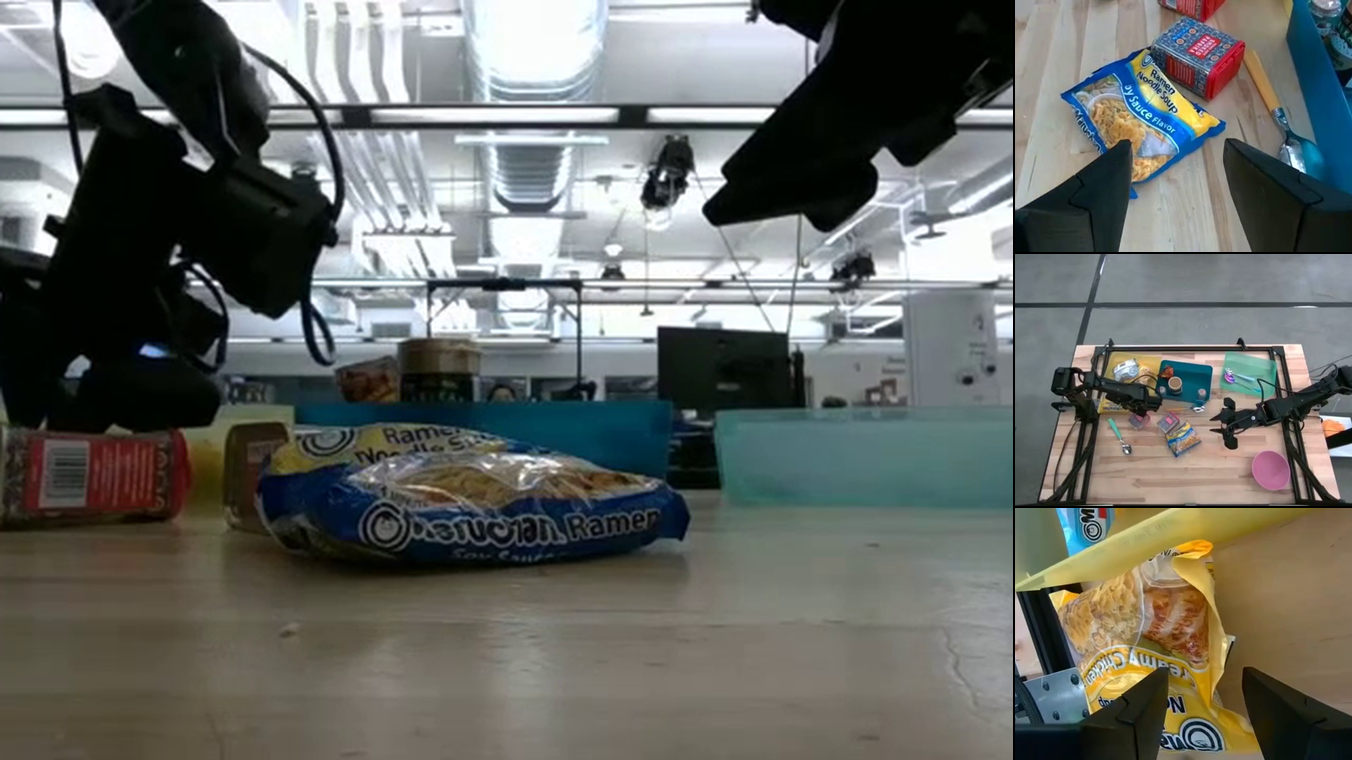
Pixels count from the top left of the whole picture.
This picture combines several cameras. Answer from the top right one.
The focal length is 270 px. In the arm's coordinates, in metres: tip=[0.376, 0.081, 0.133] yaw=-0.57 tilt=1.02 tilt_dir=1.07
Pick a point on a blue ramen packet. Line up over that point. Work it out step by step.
Blue ramen packet: at (1135, 118)
Where the gripper would land: (1190, 236)
Gap right in the image ≈ -0.044 m
Gap up in the image ≈ 0.095 m
Image right, in the arm's axes = (cos(yaw), sin(yaw)) = (cos(-0.57), sin(-0.57)) = (0.842, -0.540)
Image up, in the arm's axes = (-sin(yaw), cos(yaw)) = (0.540, 0.842)
Move = gap right × image right + gap up × image up = -0.044 × (0.842, -0.540) + 0.095 × (0.540, 0.842) = (0.014, 0.104) m
Goal = tip + move = (0.376, 0.081) + (0.014, 0.104) = (0.390, 0.185) m
Length of the move = √(0.014² + 0.104²) = 0.105 m
Already lined up (within 0.02 m)? 0.105 ≥ 0.02, so no
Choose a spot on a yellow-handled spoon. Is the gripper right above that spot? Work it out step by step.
Yellow-handled spoon: at (1272, 97)
Where the gripper would land: (1190, 236)
Gap right in the image ≈ 0.098 m
Gap up in the image ≈ 0.135 m
Image right, in the arm's axes = (cos(yaw), sin(yaw)) = (cos(-0.57), sin(-0.57)) = (0.842, -0.540)
Image up, in the arm's axes = (-sin(yaw), cos(yaw)) = (0.540, 0.842)
Move = gap right × image right + gap up × image up = 0.098 × (0.842, -0.540) + 0.135 × (0.540, 0.842) = (0.155, 0.061) m
Goal = tip + move = (0.376, 0.081) + (0.155, 0.061) = (0.531, 0.142) m
Length of the move = √(0.155² + 0.061²) = 0.167 m
Lined up (within 0.02 m)? 0.167 ≥ 0.02, so no
